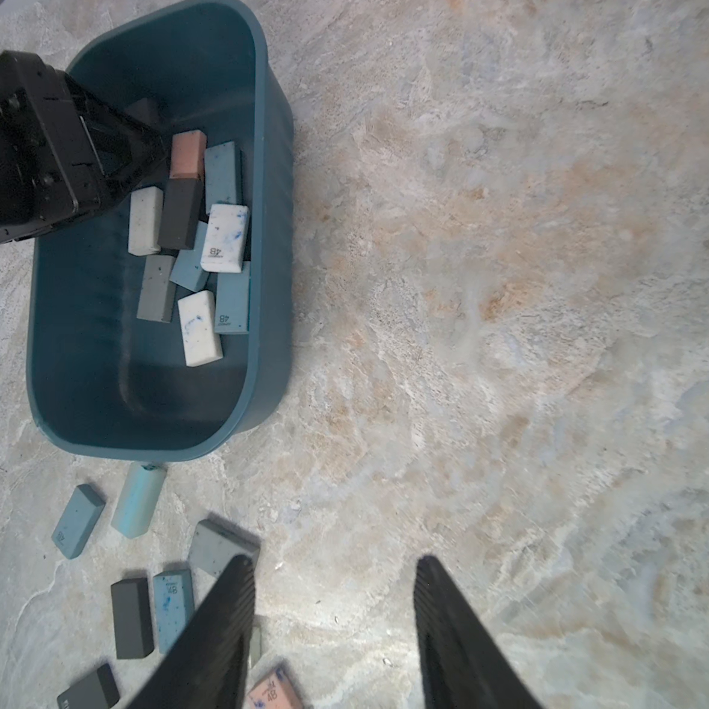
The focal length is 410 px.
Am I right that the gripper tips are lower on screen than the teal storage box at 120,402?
yes
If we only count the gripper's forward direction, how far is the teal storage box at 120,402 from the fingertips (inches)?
7.1
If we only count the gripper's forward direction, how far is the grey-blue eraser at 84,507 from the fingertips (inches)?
6.0
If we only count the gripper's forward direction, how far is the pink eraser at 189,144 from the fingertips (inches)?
10.2
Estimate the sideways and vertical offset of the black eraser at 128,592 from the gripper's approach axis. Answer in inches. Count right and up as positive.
[-5.6, -6.8]
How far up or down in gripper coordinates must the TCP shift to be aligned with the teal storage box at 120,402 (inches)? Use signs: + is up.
-2.9
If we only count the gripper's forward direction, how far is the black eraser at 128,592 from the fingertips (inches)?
4.5
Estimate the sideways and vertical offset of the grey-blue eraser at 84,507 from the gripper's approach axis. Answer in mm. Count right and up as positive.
[-186, -141]
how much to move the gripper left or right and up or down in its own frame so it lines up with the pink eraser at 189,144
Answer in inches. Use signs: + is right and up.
[-4.3, 3.1]
